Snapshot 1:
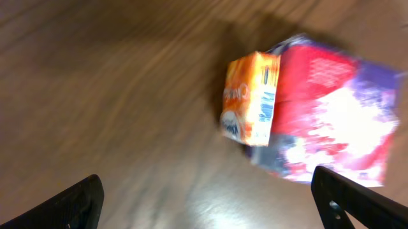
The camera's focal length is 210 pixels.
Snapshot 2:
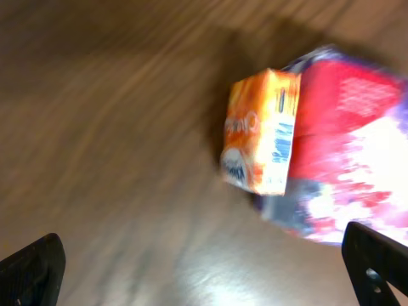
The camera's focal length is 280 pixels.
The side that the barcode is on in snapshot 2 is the right.
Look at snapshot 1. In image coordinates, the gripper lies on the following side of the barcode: left.
